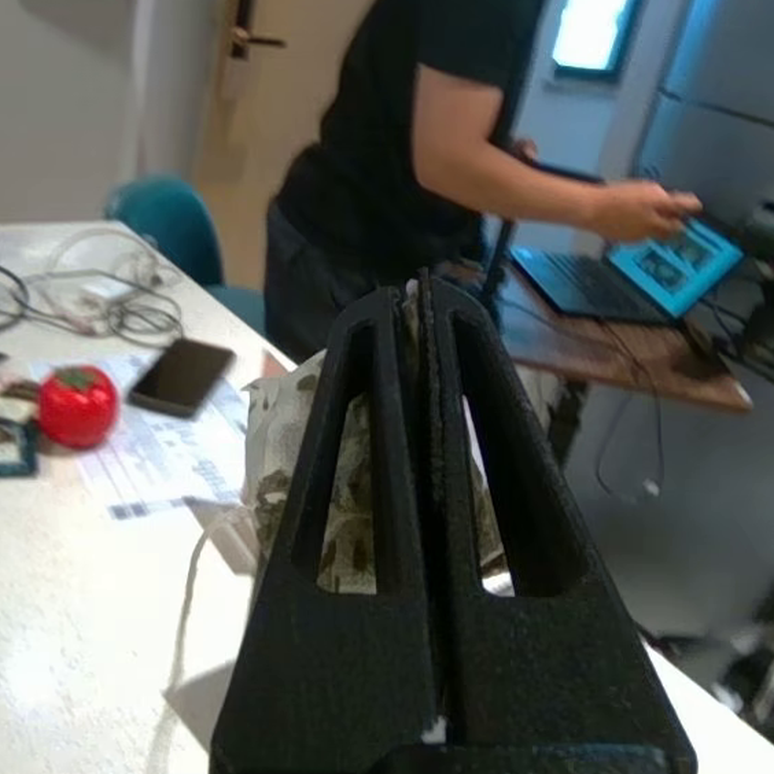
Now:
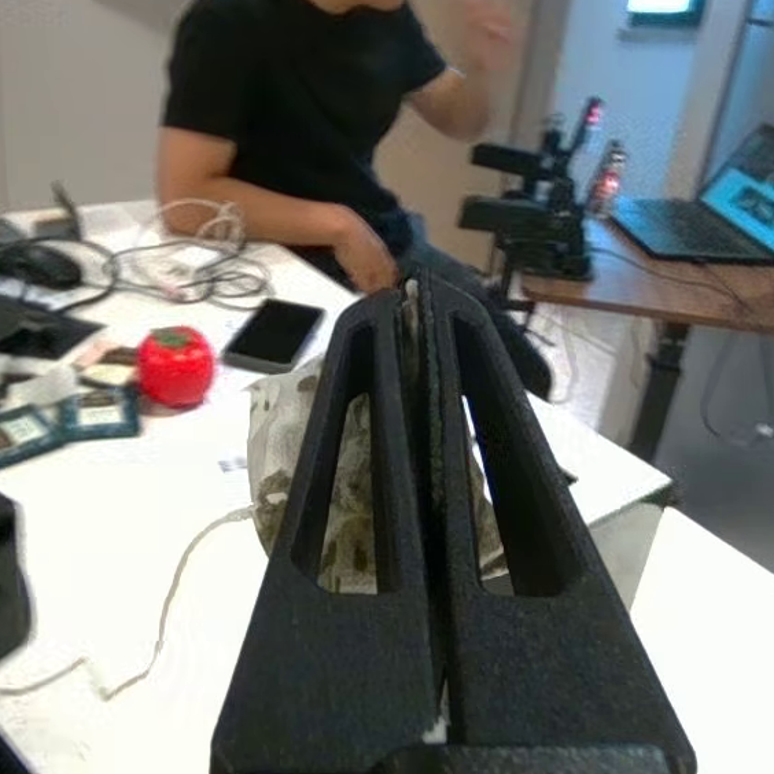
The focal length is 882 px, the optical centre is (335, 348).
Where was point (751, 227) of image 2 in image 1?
[652, 289]
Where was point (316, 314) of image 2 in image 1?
[227, 356]
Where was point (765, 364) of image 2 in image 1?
[657, 419]
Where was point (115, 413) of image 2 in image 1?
[12, 452]
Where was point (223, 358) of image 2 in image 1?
[126, 398]
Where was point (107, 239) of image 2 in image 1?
[18, 263]
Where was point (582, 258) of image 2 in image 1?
[490, 311]
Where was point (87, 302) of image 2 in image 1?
out of view
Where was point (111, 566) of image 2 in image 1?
out of view
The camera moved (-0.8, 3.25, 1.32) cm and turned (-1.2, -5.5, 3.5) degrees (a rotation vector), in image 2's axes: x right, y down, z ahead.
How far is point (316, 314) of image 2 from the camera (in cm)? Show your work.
In image 1: (227, 356)
Lens distortion: small
Corrected for the turn = (227, 356) rotated by (1.2, 5.5, -3.5) degrees = (312, 341)
Shift in y = 341 - 314 = 27 px
Pixels from centre = 341 - 348 = -7 px
Depth = (focal length * move down - pixels from centre * move ahead) / shift = (882 * 3.25 - (-7) * 1.32) / 27 = (2866.5 - (-9.24)) / 27 = 2875.74 / 27 = 106.5 cm
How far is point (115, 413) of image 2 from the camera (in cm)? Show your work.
In image 1: (12, 452)
Lens distortion: small
Corrected for the turn = (12, 452) rotated by (1.2, 5.5, -3.5) degrees = (112, 447)
Shift in y = 447 - 413 = 34 px
Pixels from centre = 447 - 348 = 99 px
Depth = (focal length * move down - pixels from centre * move ahead) / shift = (882 * 3.25 - 99 * 1.32) / 34 = (2866.5 - 130.68) / 34 = 2735.82 / 34 = 80.5 cm
